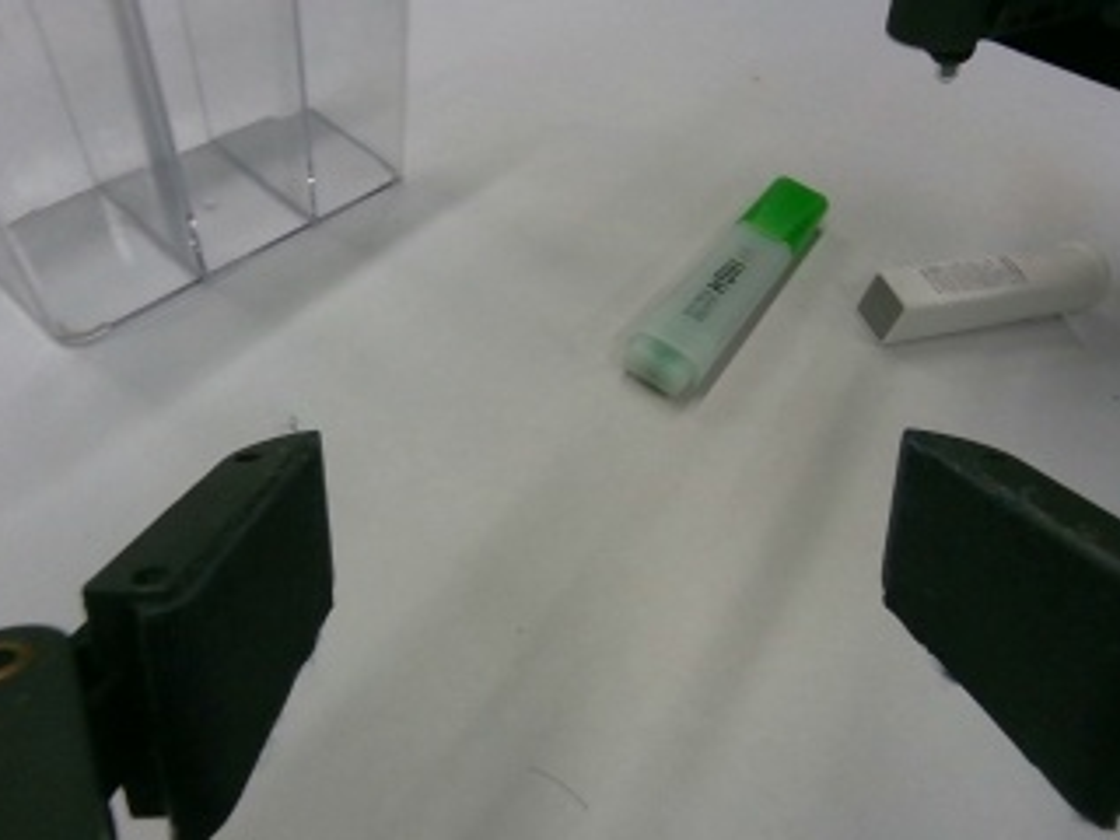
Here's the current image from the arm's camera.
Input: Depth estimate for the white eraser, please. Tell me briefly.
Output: Somewhere near 24.6 cm.
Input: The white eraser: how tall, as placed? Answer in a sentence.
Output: I'd say 2.5 cm.
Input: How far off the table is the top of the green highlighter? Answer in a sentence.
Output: Its top is 1.6 cm up.
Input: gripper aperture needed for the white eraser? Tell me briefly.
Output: The white eraser: about 2.4 cm.
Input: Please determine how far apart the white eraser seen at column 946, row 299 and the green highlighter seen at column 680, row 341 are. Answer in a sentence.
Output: I'd say 9.5 cm.
